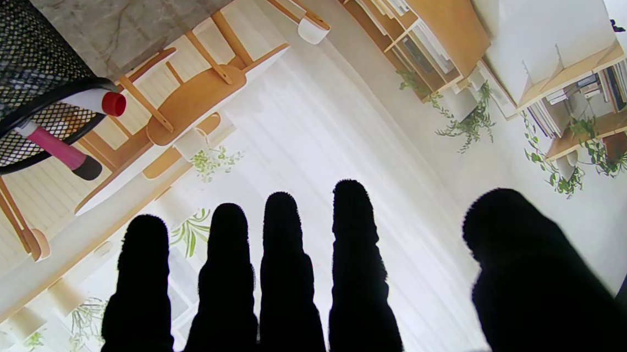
1. How far does pixel (17,155) lie from the point of view of this shot in centimetres?
18.2 cm
2. Is pixel (397,92) located more distant from the camera compared to pixel (124,8)? (yes/no)
Yes
3. I want to know how far pixel (73,30) is from the camera. Use centimetres.
26.8 cm
4. Which of these two is further from the camera: pixel (295,14), pixel (610,44)?
Pixel (610,44)
5. I want to know how far pixel (471,269) is from pixel (17,155). Use centimetres.
62.8 cm
6. distance camera pixel (471,269)
Use centimetres.
55.1 cm
